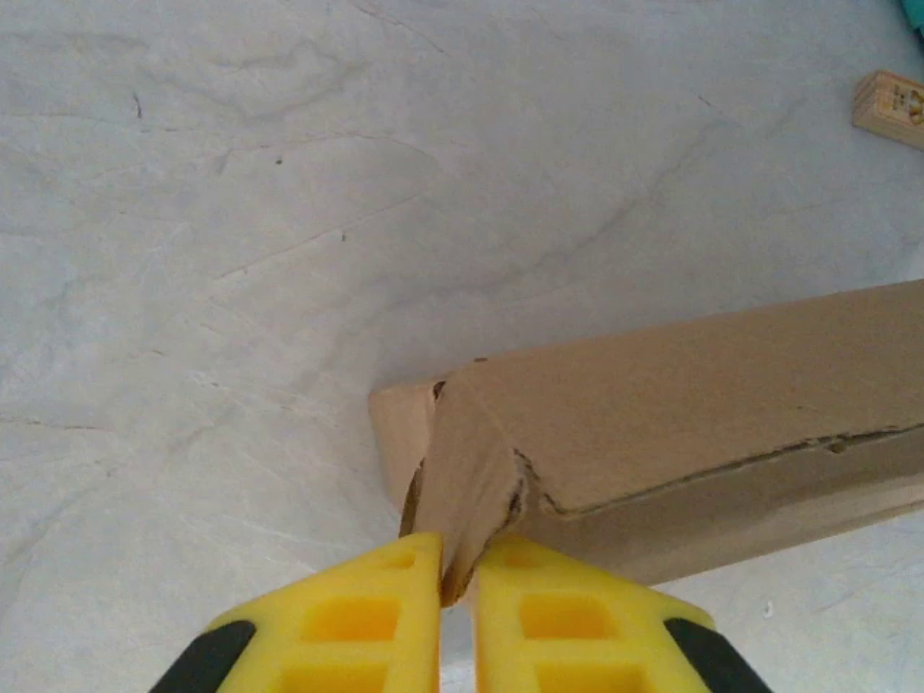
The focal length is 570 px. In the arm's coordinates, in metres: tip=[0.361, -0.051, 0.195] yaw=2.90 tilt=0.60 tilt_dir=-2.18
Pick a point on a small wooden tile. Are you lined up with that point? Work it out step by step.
Small wooden tile: at (892, 110)
Spot straight below the gripper: (366, 464)
Gap right in the image ~ 0.300 m
Gap up in the image ~ 0.194 m
Image right, in the arm's axes = (cos(yaw), sin(yaw)) = (cos(2.90), sin(2.90)) = (-0.971, 0.239)
Image up, in the arm's axes = (-sin(yaw), cos(yaw)) = (-0.239, -0.971)
Move = gap right * image right + gap up * image up = 0.300 * (-0.971, 0.239) + 0.194 * (-0.239, -0.971) = (-0.338, -0.117) m
Target = tip + move = (0.361, -0.051) + (-0.338, -0.117) = (0.023, -0.168) m
Length of the move = sqrt((-0.338)**2 + (-0.117)**2) = 0.358 m
Lined up (within 0.02 m)? 0.358 >= 0.02, so no
